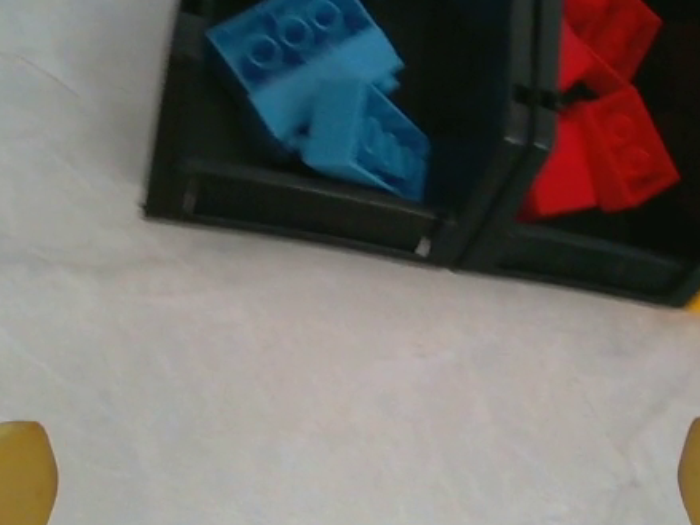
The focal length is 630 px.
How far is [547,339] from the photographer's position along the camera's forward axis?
29.7 cm

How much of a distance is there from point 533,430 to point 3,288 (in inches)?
8.94

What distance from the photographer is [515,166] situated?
219mm

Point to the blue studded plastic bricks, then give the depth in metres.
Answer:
(314, 74), 0.237 metres

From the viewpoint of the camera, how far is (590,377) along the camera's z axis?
303 mm

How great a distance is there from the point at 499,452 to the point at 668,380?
10.5 cm

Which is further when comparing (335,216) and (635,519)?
(635,519)

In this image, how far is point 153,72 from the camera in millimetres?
250

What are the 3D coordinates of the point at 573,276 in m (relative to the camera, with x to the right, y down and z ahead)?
(0.095, 0.006, 0.265)

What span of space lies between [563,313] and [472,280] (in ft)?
0.169

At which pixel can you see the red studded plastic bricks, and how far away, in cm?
(603, 91), 30.0 cm

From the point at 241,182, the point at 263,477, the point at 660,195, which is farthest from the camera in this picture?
the point at 660,195

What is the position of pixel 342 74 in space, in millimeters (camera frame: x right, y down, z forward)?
(-3, -74, 240)

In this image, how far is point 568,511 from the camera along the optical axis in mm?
290

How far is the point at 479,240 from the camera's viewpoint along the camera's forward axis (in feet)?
0.781

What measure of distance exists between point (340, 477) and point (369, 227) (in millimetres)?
103

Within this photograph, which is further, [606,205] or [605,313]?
[605,313]

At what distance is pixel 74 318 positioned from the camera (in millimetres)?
231

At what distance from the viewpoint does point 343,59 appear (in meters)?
0.241
